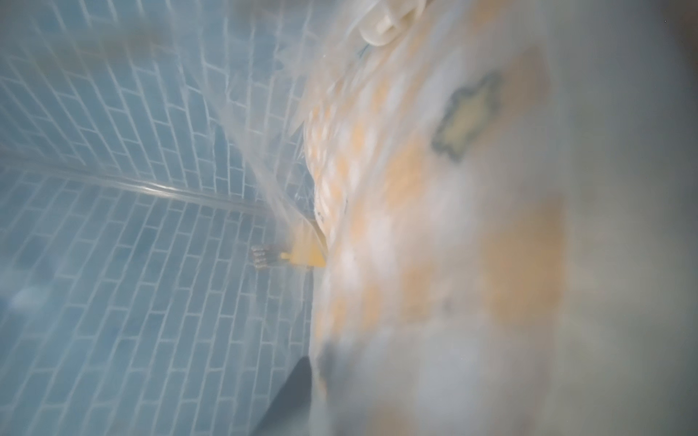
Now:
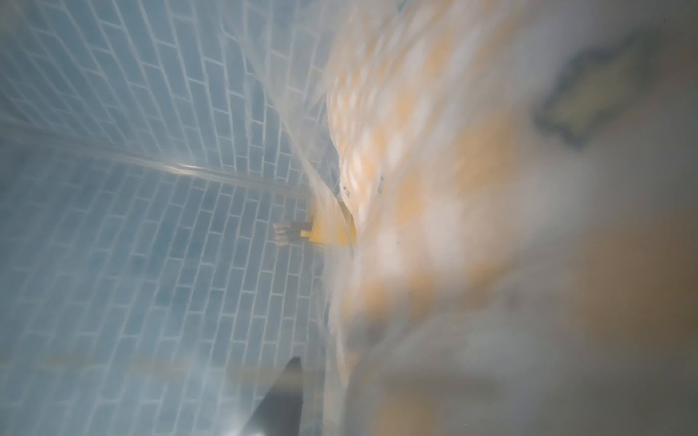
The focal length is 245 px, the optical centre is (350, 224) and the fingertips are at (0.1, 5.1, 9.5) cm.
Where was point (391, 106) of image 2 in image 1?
[348, 137]
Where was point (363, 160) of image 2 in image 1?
[331, 186]
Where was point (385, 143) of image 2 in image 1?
[347, 170]
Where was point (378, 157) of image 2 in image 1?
[343, 182]
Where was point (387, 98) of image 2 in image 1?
[345, 130]
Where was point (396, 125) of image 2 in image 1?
[353, 154]
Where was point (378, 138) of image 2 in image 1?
[341, 165]
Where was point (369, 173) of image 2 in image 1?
[336, 197]
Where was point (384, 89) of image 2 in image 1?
[344, 123]
